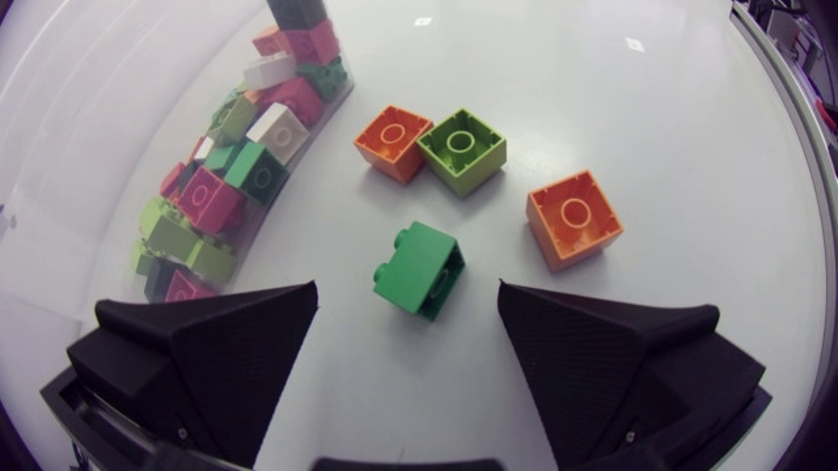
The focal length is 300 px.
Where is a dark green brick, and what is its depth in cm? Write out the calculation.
Position in the image: (419, 267)
Edges: (398, 308), (440, 232)
Apparent span = sqrt((440 - 398)^2 + (308 - 232)^2) = 87 px
True span ≈ 3.1 cm
Distance = focal length * true span / apparent span = 300 * 3.1 / 87 = 10.7 cm
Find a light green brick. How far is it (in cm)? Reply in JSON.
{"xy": [461, 149], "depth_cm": 14.6}
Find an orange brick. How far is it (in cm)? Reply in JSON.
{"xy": [392, 139], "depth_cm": 15.8}
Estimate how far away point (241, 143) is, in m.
0.146
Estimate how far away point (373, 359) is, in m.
0.125
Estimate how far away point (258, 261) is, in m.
0.169
